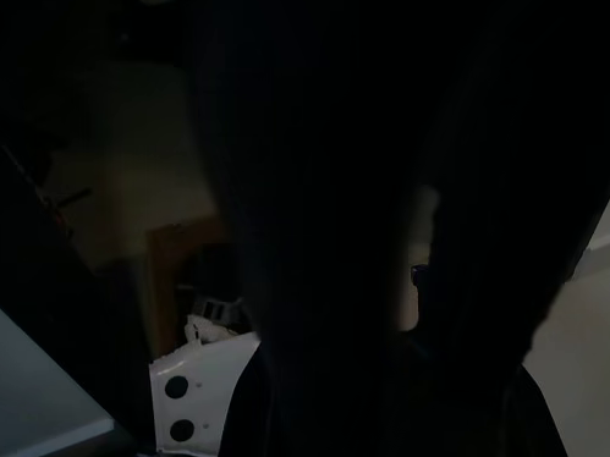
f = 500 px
1. Which has the lower depth value, point (175, 446) or point (210, 304)?
point (175, 446)
2. Measured from the camera, is point (208, 304) farther than point (187, 376)? Yes or no?
Yes.
3. Is it point (275, 257) or point (198, 386) that's farther from the camera?
point (198, 386)
